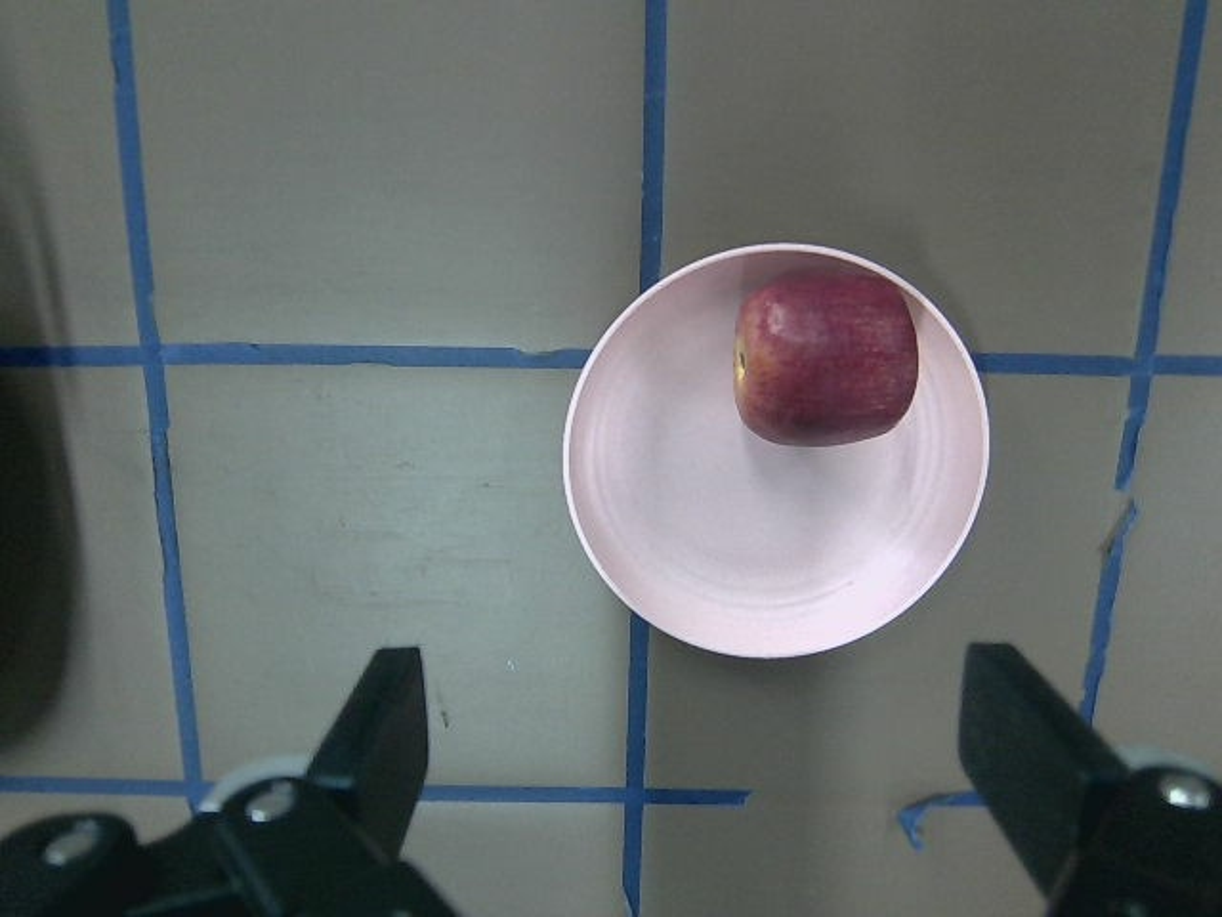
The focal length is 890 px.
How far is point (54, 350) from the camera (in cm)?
42.7
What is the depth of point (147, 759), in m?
0.48
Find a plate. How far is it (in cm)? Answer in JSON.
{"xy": [726, 556], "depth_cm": 44.3}
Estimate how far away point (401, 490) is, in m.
0.44
